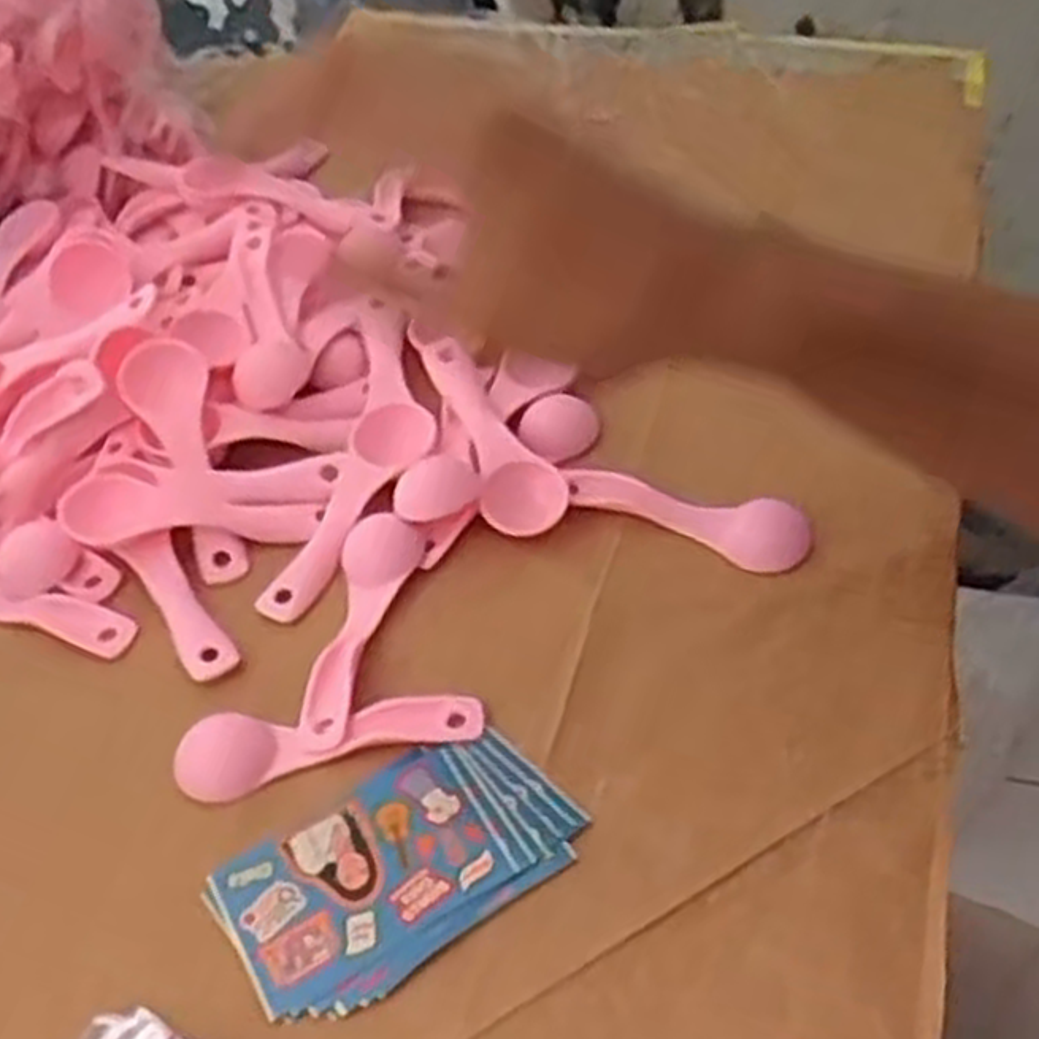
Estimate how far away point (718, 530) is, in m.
0.506
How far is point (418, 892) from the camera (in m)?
0.416
